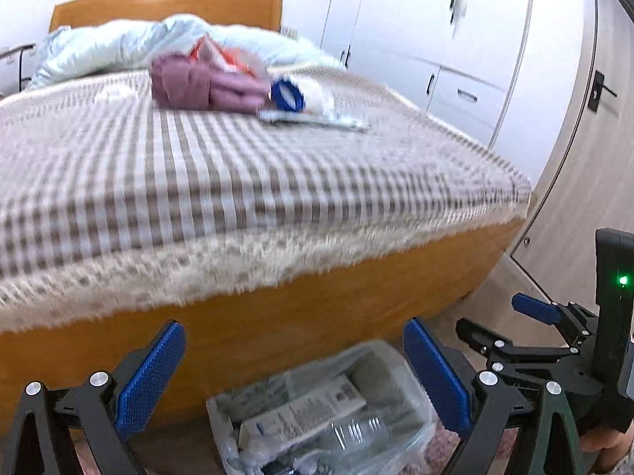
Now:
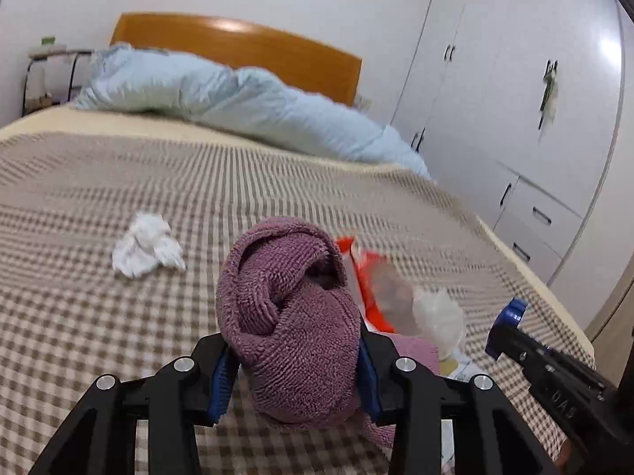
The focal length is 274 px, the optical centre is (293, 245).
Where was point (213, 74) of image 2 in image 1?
[146, 28]
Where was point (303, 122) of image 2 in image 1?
[223, 44]
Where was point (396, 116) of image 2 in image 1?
[323, 40]
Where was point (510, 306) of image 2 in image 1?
moved
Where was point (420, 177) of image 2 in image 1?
[331, 68]
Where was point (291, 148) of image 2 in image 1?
hidden
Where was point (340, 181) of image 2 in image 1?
hidden
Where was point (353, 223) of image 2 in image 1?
hidden
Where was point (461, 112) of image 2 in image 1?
[380, 24]
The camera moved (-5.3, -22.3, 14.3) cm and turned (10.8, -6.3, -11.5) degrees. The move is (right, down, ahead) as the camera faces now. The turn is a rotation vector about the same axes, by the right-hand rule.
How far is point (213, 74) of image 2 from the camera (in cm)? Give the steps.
Same point in image 1: (146, 28)
Lens distortion: too large to triangulate
Estimated depth ≈ 79.1 cm
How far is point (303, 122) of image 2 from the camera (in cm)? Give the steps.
Same point in image 1: (223, 44)
Lens distortion: too large to triangulate
Estimated depth ≈ 75.7 cm
